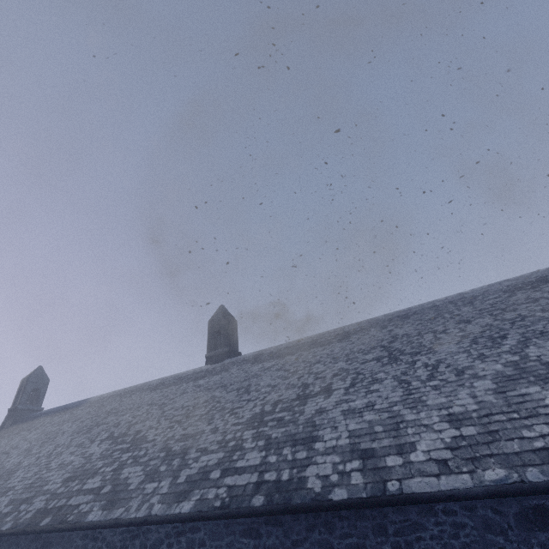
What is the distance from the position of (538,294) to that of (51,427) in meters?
26.5

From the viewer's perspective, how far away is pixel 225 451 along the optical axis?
8.81m

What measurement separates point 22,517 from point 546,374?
1702 cm

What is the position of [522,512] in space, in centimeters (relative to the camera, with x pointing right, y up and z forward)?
(436, -418, 482)

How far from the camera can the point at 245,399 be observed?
38.1 feet

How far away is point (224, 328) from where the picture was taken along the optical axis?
17844mm

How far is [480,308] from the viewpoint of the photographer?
1096cm

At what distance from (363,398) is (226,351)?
10.2 metres

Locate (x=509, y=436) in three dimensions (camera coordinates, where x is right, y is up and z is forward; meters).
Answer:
(4.93, -3.38, 5.75)

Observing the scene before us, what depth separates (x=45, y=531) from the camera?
8.66 metres

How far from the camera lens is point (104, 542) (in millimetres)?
7863

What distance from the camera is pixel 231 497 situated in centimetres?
702

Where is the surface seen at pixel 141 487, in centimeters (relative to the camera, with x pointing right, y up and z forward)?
(-425, -679, 875)

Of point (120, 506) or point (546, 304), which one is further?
point (546, 304)

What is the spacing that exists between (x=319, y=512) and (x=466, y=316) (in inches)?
347

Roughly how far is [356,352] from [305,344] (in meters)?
3.51

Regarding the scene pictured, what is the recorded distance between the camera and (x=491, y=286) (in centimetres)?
1221

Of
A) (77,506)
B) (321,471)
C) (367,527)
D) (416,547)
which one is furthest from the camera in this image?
(77,506)

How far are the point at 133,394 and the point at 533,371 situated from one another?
65.0ft

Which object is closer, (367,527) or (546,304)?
(367,527)

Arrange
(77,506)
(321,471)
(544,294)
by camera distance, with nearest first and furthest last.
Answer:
(321,471) → (77,506) → (544,294)

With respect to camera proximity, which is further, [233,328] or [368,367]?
[233,328]

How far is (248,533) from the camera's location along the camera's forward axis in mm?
6457
